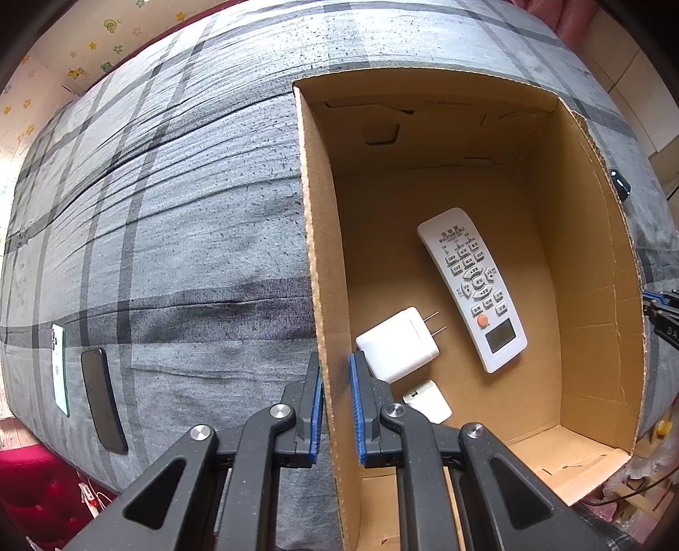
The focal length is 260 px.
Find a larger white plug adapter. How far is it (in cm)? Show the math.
Position in the image: (399, 345)
Endpoints: (383, 321), (412, 371)
Size in pixels = √((412 − 383)² + (371 − 321)²) = 58 px
Actual size ≈ 4.1 cm
Distance from the camera = focal length × actual size ÷ size in pixels = 260 × 4.1 ÷ 58 = 18.4 cm
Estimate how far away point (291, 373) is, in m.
0.209
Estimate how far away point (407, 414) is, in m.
0.076
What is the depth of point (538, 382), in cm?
17.9
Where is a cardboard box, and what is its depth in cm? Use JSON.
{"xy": [397, 146], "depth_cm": 19.2}
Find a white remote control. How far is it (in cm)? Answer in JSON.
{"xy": [453, 242], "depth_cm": 18.5}
